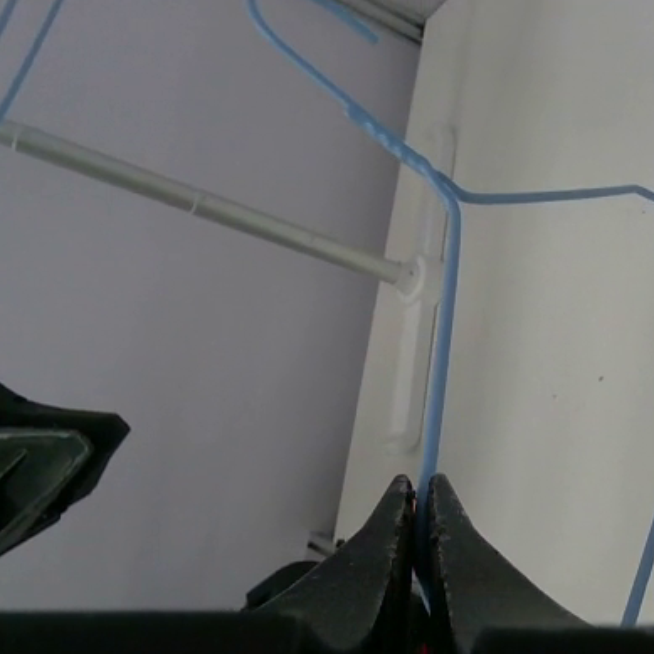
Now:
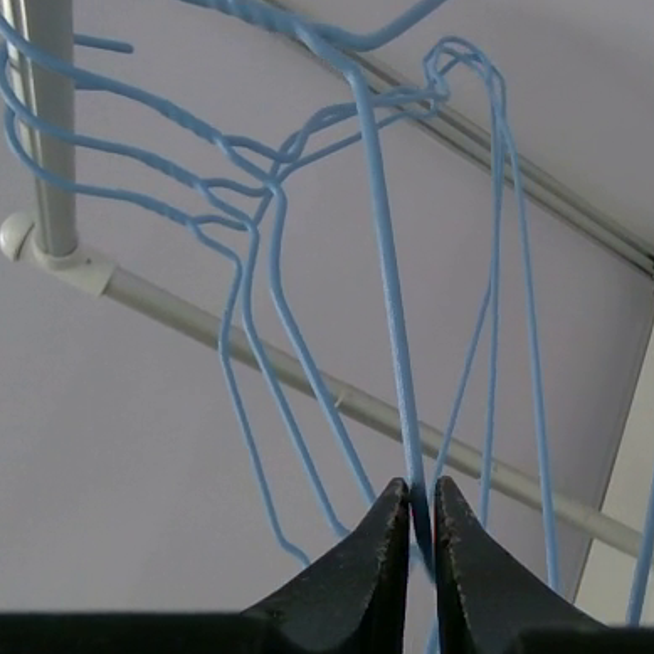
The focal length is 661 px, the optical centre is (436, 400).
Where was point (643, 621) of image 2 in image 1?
[400, 338]
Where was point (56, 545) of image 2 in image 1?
out of view
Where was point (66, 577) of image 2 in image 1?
out of view
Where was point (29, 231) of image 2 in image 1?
out of view
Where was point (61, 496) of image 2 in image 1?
out of view
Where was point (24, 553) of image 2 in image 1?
out of view
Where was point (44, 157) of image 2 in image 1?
out of view
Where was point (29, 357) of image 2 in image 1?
out of view
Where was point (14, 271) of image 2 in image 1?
out of view
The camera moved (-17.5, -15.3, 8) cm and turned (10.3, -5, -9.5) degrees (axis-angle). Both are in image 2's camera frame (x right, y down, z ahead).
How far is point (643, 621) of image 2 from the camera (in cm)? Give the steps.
Same point in image 1: (400, 338)
Lens distortion: small
With the camera's turn undone = (400, 338) rotated by (-10.3, 5, 9.5) degrees = (458, 456)
Disparity in x = 458 - 643 = -185 px
Pixels from centre = 458 - 436 = 22 px
Depth = (focal length * move right - pixels from centre * move ahead) / disparity = (661 * (-17.5) - 22 * 8) / (-185) = (-11567.5 - 176) / (-185) = -11743.5 / (-185) = 63.5 cm
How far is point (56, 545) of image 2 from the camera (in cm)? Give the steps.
Same point in image 1: out of view, so can't triangulate
Depth ≈ 61.2 cm
